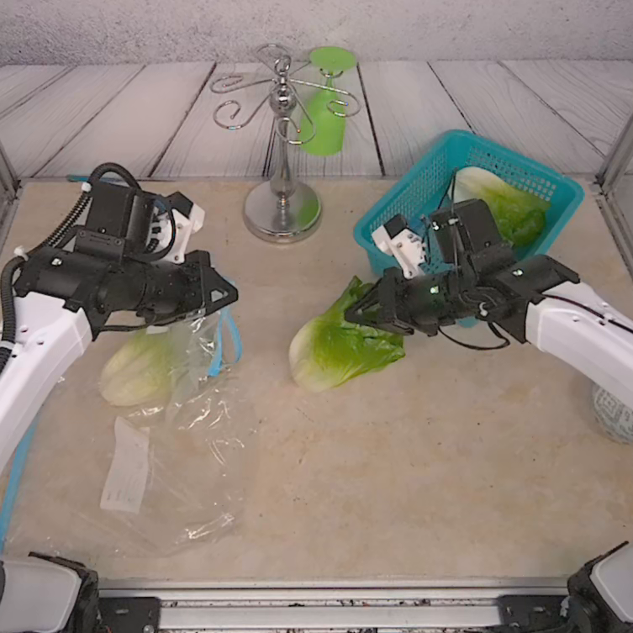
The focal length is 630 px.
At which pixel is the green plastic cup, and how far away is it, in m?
(323, 119), 1.083 m
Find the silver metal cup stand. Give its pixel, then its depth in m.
(288, 108), 0.976 m
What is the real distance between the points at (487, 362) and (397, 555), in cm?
32.3
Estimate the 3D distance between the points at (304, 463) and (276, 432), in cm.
5.9
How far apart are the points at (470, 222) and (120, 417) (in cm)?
55.9
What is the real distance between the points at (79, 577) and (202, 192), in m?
0.723
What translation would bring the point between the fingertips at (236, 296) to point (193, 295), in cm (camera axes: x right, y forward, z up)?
-4.0, -9.5, 1.1
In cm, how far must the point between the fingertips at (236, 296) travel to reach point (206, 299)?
11.0
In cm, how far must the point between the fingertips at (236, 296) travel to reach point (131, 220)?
20.0
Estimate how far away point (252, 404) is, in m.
0.941
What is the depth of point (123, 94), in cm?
112.9
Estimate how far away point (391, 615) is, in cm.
76.1
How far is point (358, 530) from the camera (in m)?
0.828
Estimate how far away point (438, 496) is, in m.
0.853
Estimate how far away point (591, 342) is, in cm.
54.3
